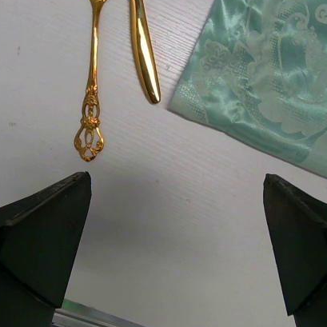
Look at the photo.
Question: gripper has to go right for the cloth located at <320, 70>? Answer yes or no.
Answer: yes

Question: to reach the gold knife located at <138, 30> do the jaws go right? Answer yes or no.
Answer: no

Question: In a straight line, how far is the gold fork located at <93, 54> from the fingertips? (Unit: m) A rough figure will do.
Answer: 0.17

